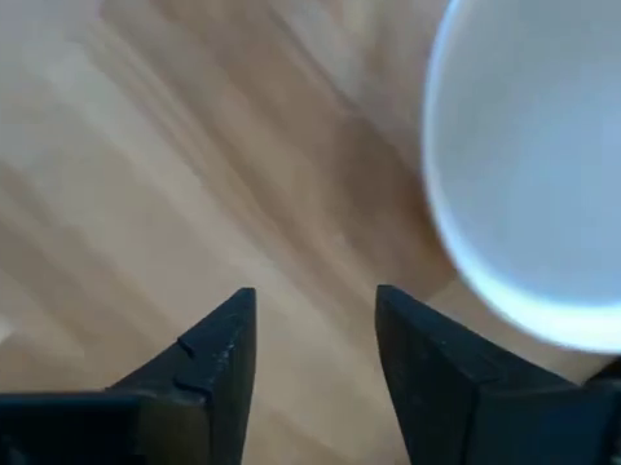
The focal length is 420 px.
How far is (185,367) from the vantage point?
63 millimetres

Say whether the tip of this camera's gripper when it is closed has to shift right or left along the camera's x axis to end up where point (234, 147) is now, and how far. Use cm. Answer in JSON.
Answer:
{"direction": "left", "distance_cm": 3.1}

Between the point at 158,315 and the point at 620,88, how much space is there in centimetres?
20.6

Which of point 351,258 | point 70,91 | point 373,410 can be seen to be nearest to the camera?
point 70,91

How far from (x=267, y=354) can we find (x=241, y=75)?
0.388 feet

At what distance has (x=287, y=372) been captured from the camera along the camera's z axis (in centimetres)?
19.1

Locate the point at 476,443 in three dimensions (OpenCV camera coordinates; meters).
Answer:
(0.024, 0.031, 0.063)

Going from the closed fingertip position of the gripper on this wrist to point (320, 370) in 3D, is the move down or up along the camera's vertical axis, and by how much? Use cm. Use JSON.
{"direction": "down", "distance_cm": 4.4}

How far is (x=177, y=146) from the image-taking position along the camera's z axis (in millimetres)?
158

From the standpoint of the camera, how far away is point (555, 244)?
17.7 centimetres

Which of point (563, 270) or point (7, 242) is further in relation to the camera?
point (563, 270)

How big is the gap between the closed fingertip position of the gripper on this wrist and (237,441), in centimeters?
4.1

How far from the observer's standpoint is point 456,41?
0.527ft

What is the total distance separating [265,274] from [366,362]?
0.064 m

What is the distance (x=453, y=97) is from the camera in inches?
6.58

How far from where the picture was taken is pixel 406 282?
7.36 inches

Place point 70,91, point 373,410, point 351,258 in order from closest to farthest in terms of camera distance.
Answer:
point 70,91 → point 351,258 → point 373,410

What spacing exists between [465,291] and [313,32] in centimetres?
12.6

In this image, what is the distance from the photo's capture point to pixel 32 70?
0.468ft

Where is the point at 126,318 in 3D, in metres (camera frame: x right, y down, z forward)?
(-0.079, 0.037, 0.173)

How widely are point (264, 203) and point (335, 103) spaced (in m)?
0.047

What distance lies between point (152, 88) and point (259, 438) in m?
0.163

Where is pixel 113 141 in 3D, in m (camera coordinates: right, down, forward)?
(-0.075, -0.035, 0.153)

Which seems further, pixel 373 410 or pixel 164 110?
pixel 373 410

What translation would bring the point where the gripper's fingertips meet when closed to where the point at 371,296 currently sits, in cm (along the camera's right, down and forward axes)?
(2.5, 0.9, 7.7)

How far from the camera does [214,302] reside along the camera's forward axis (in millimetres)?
177

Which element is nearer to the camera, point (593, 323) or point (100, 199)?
point (100, 199)
